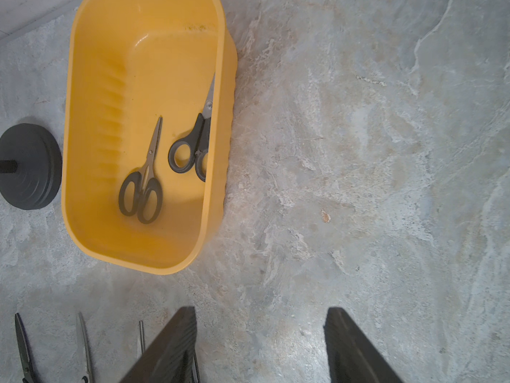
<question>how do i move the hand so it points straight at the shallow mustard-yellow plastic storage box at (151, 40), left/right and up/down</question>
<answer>Shift it 134 mm to the left and 96 mm up.</answer>
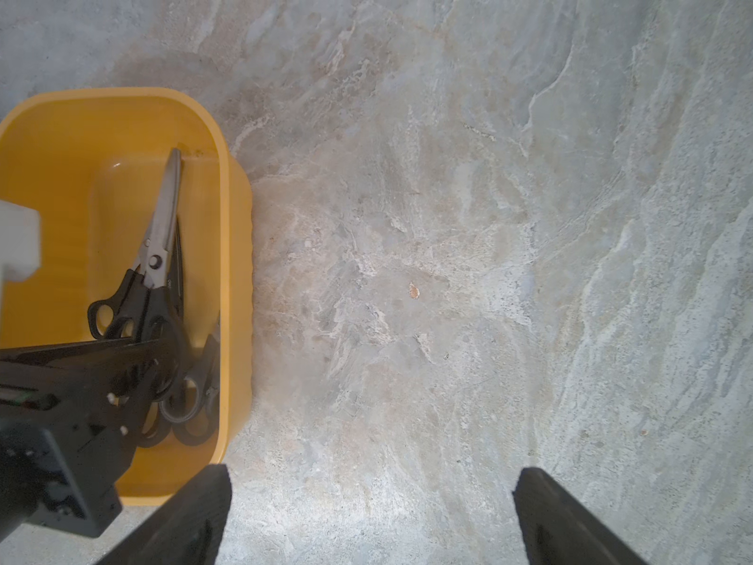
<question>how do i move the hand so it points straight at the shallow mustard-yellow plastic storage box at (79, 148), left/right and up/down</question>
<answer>Shift it 226 mm to the left and 76 mm up.</answer>
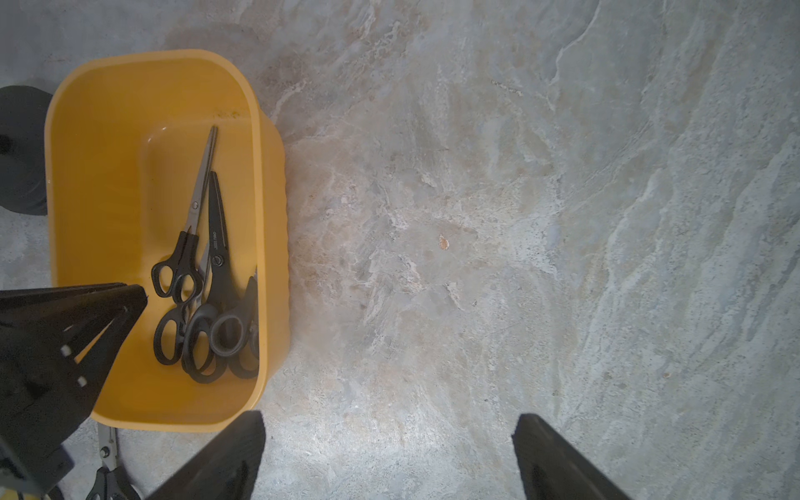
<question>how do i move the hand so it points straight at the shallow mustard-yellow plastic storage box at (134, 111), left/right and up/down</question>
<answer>Shift it 211 mm to the left and 90 mm up.</answer>
